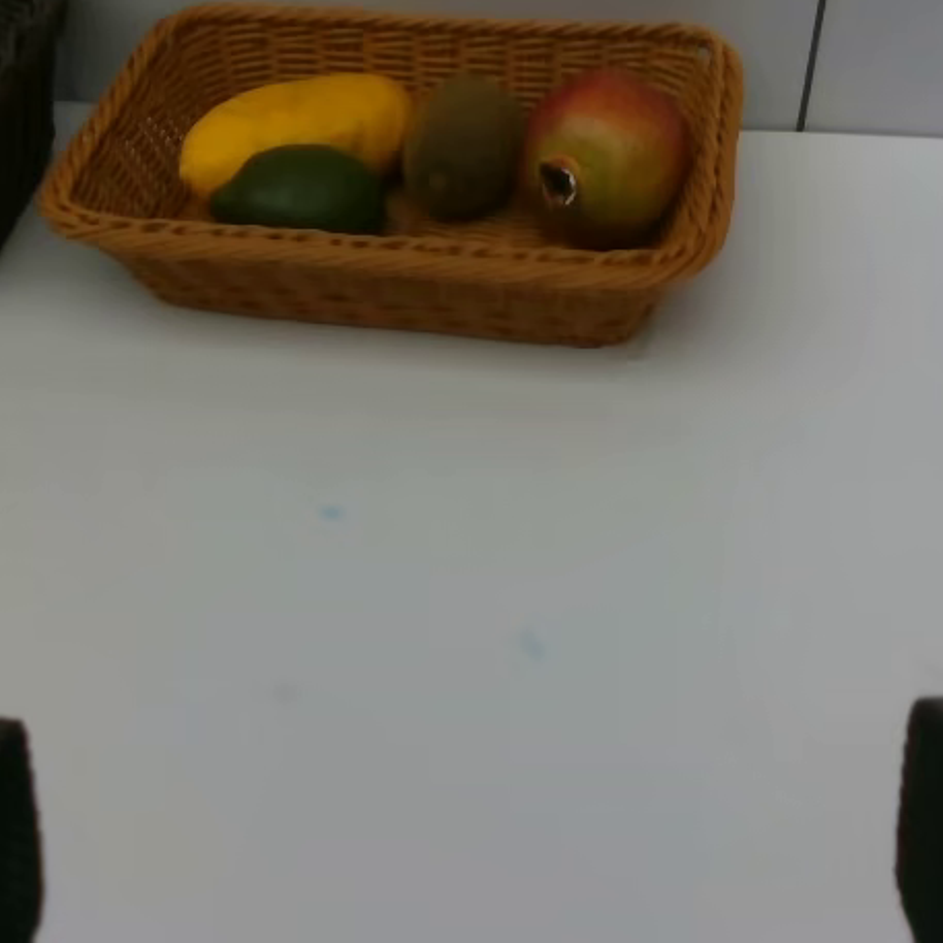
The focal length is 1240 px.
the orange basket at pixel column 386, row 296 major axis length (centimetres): 29.8
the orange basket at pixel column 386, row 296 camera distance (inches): 21.6
